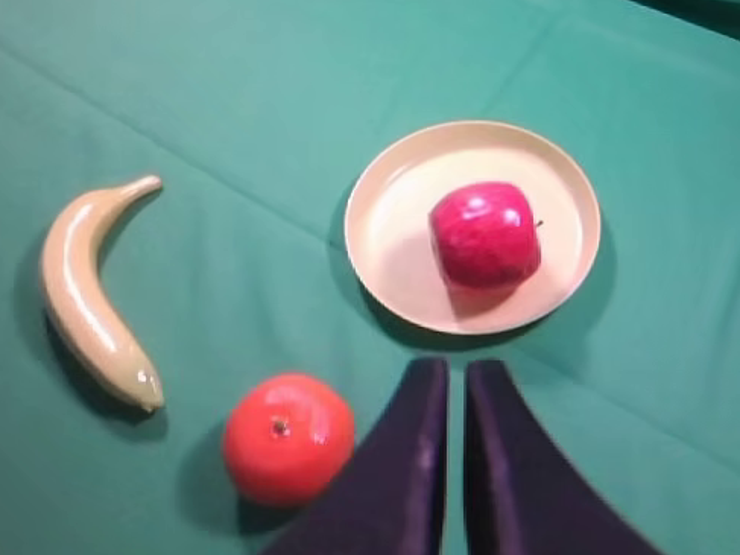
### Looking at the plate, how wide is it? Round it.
Best guess: 7in.

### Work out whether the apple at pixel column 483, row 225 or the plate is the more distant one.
I'd go with the plate.

